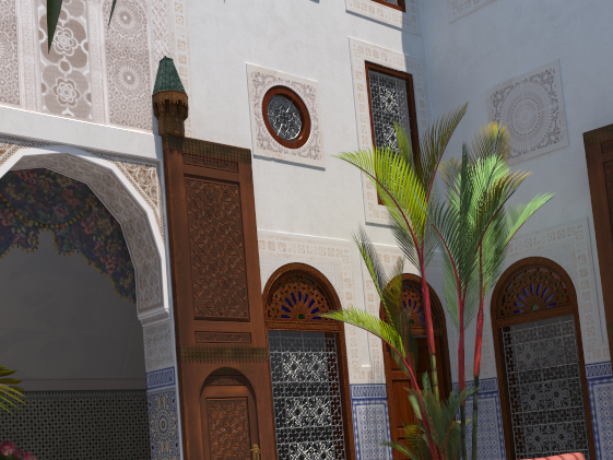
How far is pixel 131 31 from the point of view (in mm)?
5207

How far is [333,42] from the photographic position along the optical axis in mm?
6289

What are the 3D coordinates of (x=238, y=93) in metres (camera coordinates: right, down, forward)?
(-0.39, -0.78, 5.63)

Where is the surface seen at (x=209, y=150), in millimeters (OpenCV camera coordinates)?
(-531, -428, 5288)

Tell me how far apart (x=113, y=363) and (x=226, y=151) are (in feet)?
8.54

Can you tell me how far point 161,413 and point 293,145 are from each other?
1843 mm

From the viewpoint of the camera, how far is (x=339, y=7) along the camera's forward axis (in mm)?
6402

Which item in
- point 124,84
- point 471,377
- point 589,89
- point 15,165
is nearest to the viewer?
point 15,165

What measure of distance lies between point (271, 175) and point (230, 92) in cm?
52

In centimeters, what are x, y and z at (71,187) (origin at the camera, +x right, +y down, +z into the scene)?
(-123, -22, 504)

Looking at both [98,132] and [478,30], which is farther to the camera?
[478,30]

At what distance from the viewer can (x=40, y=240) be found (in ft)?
23.3

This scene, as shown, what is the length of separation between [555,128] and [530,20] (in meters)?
0.75

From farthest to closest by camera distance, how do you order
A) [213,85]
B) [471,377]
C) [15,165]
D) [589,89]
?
[471,377], [589,89], [213,85], [15,165]

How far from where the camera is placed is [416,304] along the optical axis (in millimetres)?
6288

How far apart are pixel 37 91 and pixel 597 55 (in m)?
3.26

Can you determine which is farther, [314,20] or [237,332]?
[314,20]

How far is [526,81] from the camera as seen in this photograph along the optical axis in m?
6.24

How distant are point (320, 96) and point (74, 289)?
98.2 inches

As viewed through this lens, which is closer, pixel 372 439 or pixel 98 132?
pixel 98 132

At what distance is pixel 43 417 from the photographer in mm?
6769

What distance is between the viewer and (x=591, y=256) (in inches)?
226

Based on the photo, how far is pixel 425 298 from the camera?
534 centimetres
